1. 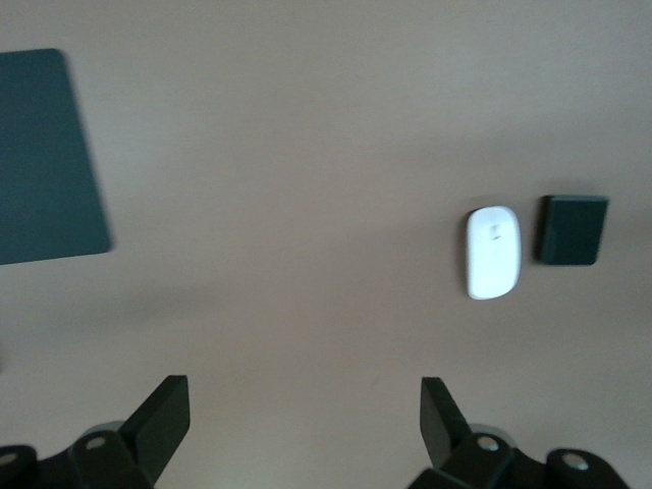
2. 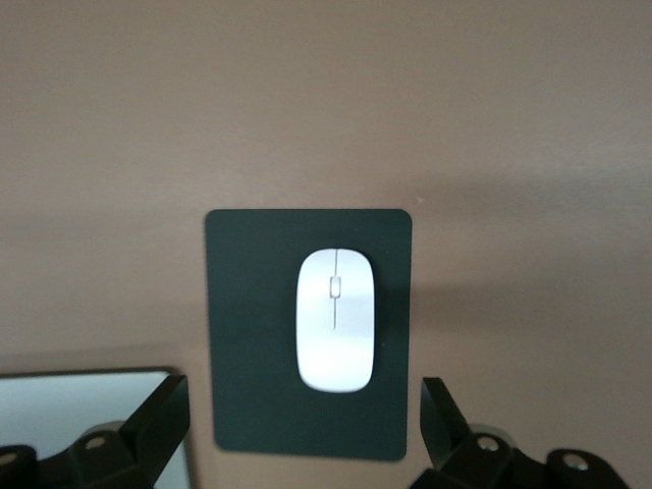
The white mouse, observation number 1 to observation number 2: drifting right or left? Left
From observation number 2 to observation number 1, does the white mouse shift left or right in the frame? Right
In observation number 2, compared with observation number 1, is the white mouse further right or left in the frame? Left
